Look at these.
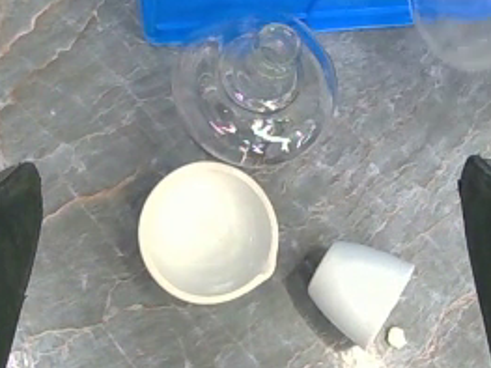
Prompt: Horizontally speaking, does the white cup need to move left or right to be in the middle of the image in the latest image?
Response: left

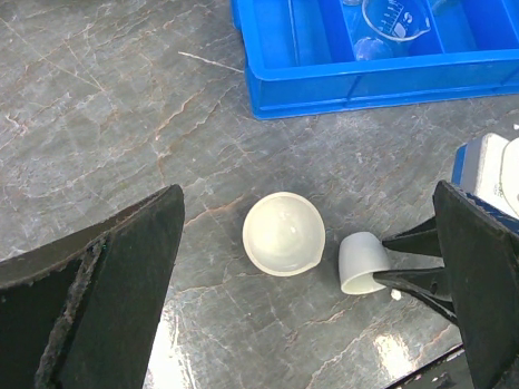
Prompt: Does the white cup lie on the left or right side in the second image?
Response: right

